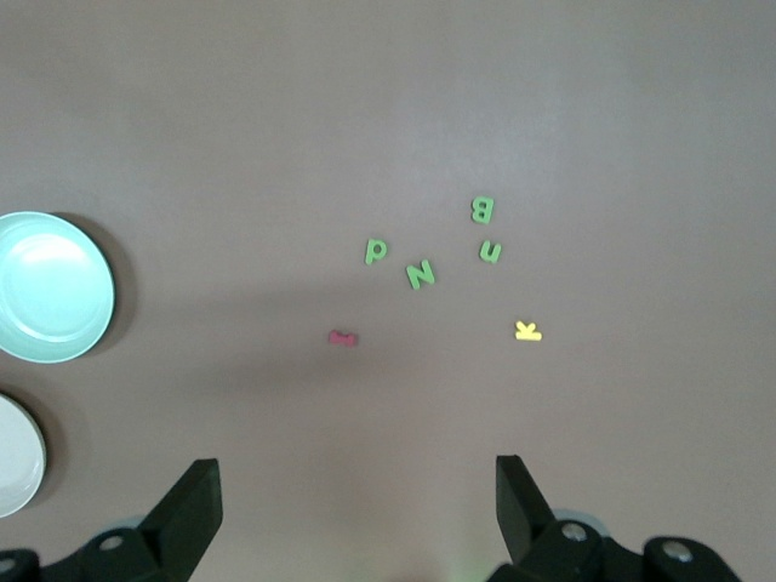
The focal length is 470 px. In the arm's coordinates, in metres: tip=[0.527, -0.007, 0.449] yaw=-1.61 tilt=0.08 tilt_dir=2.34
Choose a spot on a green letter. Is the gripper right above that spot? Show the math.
Green letter: at (416, 275)
Where the gripper would land: (397, 281)
Offset right in the picture ~ 0.024 m
Offset up in the picture ~ 0.007 m
Picture right, in the arm's axes = (cos(yaw), sin(yaw)) = (cos(-1.61), sin(-1.61)) = (-0.039, -0.999)
Picture up, in the arm's axes = (-sin(yaw), cos(yaw)) = (0.999, -0.039)
Move = offset right * picture right + offset up * picture up = 0.024 * (-0.039, -0.999) + 0.007 * (0.999, -0.039) = (0.006, -0.024) m
Goal = tip + move = (0.527, -0.007) + (0.006, -0.024) = (0.533, -0.031) m
Distance to move = sqrt(0.006**2 + (-0.024)**2) = 0.025 m
Lined up (within 0.02 m)? 0.025 >= 0.02, so no
